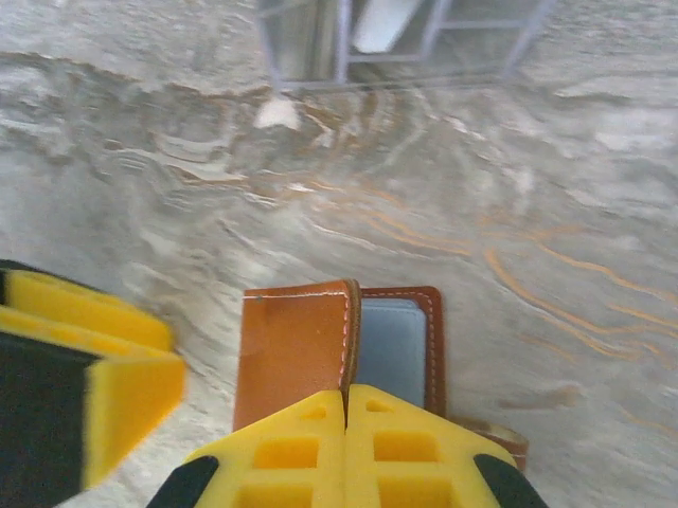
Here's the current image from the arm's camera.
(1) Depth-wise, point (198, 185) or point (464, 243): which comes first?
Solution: Point (464, 243).
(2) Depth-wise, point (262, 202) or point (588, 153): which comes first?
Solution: Point (588, 153).
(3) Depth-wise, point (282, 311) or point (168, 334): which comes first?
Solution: Point (282, 311).
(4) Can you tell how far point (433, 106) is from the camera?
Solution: 15.7 centimetres.
